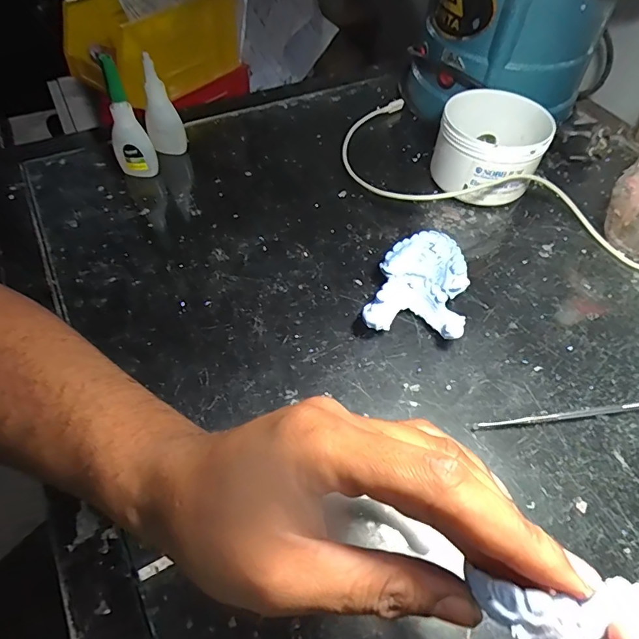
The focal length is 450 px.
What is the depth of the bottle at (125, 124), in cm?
37.9
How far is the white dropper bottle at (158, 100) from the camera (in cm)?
41.0
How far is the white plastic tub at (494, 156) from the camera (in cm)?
40.1
